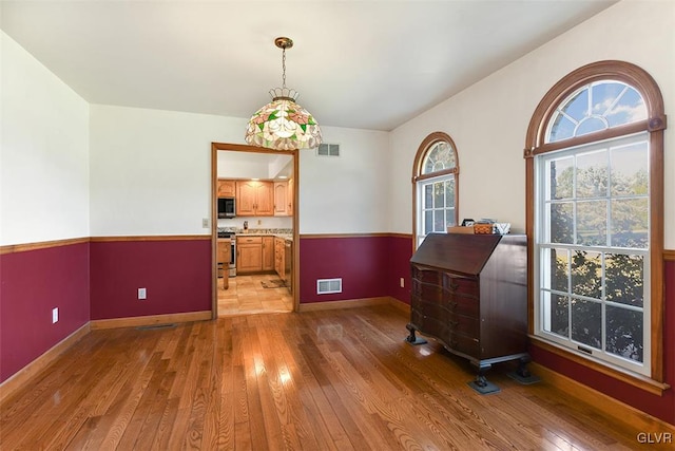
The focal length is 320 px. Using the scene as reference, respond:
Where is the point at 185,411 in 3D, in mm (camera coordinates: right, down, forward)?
(-976, 1188, 2035)

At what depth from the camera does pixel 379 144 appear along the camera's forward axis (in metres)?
4.69

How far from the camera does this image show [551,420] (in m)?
1.93

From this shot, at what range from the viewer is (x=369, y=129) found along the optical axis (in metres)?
4.59

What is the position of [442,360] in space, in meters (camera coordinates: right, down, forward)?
(0.91, 1.18, 2.77)

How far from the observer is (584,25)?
2.13 metres

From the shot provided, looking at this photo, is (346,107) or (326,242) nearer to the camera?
(346,107)

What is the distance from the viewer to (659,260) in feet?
5.84

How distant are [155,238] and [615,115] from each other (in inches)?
173

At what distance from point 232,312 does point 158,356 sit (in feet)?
4.64

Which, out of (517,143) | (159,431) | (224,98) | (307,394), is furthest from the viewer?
(224,98)

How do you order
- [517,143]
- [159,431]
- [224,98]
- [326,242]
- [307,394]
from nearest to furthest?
[159,431], [307,394], [517,143], [224,98], [326,242]

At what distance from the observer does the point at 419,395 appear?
2227 millimetres

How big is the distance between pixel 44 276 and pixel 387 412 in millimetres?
2995

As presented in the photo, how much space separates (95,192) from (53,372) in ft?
6.28

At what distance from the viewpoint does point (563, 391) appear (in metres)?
2.26

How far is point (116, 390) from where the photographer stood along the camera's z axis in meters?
2.29

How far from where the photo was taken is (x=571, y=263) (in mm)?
2316

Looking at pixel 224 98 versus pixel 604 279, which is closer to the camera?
pixel 604 279

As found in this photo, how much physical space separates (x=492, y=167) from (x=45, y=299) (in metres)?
4.08

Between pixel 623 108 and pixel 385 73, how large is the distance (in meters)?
1.72

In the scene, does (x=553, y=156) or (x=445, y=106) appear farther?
(x=445, y=106)

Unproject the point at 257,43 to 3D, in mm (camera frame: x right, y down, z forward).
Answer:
(-588, -1339, 2348)
